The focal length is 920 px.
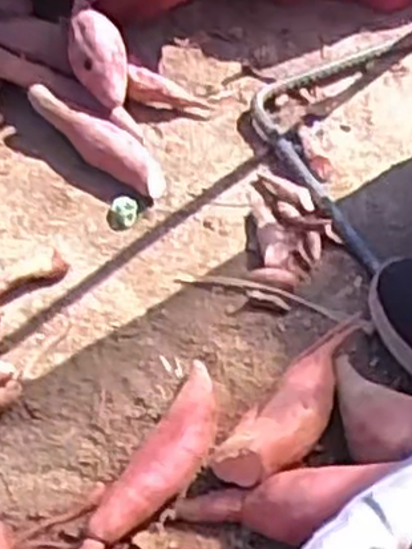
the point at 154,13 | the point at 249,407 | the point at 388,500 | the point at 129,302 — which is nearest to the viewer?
the point at 388,500

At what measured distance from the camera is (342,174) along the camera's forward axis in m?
0.855

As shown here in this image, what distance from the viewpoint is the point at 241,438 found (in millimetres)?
620

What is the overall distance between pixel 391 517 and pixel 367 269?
0.481m

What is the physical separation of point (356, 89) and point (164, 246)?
280mm

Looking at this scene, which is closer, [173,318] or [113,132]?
[173,318]

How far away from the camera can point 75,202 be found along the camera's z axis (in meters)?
0.832

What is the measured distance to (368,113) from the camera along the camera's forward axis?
3.004 ft

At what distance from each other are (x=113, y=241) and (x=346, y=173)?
224 mm

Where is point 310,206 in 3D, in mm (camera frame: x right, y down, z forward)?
(92, -59, 818)

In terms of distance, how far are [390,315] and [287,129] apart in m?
0.273

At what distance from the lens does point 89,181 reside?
0.840 m

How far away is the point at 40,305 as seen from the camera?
752 millimetres

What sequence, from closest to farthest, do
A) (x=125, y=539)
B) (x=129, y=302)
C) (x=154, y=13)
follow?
(x=125, y=539), (x=129, y=302), (x=154, y=13)

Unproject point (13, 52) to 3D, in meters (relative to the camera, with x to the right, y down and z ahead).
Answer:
(-0.180, -0.206, 0.891)

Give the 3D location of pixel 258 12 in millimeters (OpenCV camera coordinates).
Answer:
(56, -279, 1025)

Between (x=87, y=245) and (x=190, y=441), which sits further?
(x=87, y=245)

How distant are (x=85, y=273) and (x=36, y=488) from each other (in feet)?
0.667

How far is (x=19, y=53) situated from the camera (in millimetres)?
892

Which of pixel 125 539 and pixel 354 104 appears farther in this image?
pixel 354 104

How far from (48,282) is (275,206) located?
209mm

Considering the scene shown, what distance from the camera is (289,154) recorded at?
851mm

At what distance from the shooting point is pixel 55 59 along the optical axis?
88.7 cm
